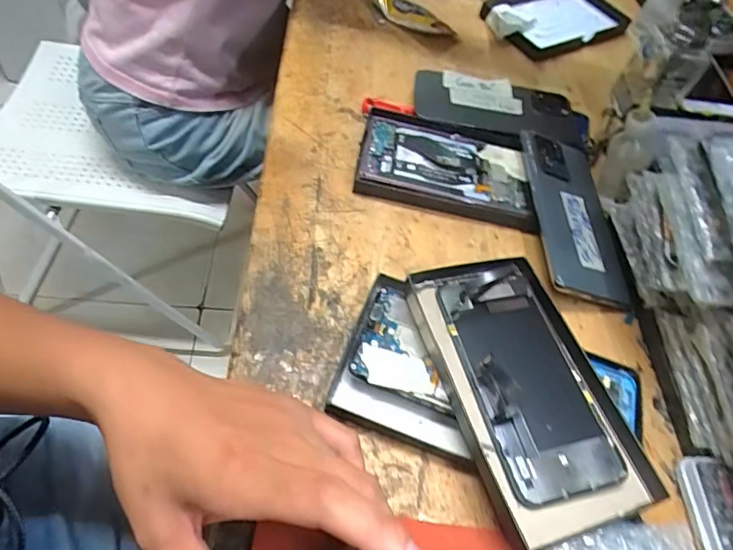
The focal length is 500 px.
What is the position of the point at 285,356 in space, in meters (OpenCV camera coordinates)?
(-0.052, 0.052, 0.317)

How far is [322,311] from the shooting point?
1.110ft

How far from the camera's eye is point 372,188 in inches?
15.61

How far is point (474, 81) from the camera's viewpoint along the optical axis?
1.574ft

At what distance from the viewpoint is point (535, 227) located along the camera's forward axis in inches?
15.91

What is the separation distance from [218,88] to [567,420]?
1.815ft

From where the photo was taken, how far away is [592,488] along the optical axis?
10.74 inches

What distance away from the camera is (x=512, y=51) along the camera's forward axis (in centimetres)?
54.7

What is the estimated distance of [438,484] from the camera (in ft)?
0.940

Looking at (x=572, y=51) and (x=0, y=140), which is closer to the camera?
(x=572, y=51)

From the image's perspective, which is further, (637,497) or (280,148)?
(280,148)

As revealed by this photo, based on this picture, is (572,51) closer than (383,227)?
No

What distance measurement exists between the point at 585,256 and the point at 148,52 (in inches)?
20.14

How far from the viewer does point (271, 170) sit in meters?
0.386

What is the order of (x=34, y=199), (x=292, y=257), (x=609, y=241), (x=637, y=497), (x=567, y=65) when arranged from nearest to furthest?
(x=637, y=497) → (x=292, y=257) → (x=609, y=241) → (x=567, y=65) → (x=34, y=199)

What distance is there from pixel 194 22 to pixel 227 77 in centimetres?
9.3

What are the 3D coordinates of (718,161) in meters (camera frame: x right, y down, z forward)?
(0.203, -0.066, 0.288)

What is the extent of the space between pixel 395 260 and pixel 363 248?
1.02 inches

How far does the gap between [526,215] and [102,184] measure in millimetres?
595

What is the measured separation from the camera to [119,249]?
1.075 m

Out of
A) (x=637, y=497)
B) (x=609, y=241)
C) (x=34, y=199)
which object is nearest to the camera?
(x=637, y=497)

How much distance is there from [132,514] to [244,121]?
0.526m

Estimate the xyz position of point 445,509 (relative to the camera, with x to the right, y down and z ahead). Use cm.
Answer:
(4.4, 13.1, 28.0)
